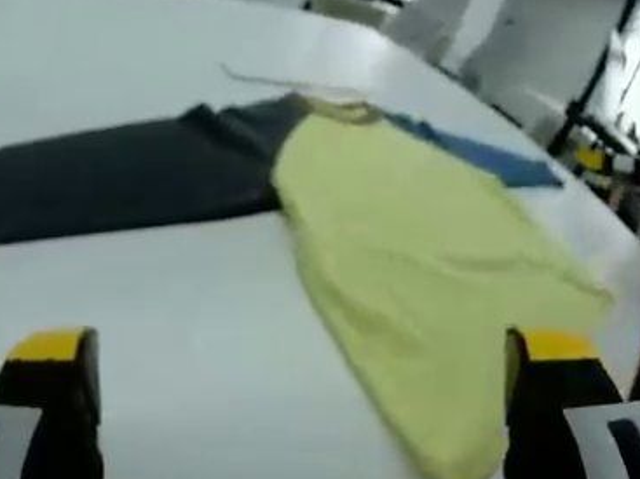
- Which one is closer to the lens, the surface at (311,418) or the surface at (321,168), in this image?
- the surface at (311,418)
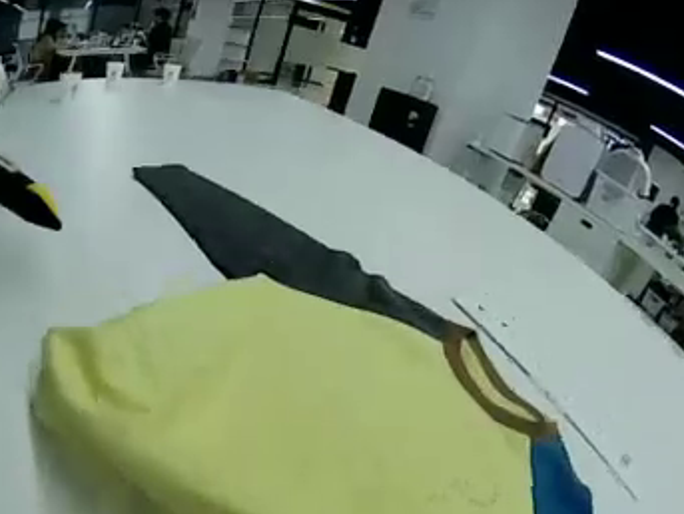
- Which one is closer to the lens, the surface at (579,313) or the surface at (539,469), in this image?
- the surface at (539,469)
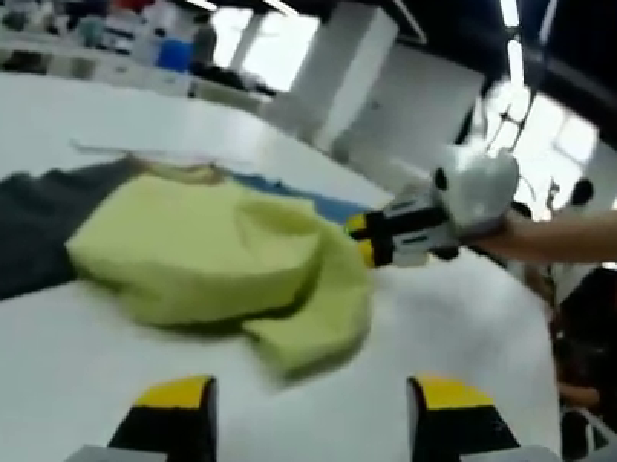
- Which one is closer to the lens, the surface at (375,240) or the surface at (117,135), in this image?
- the surface at (375,240)
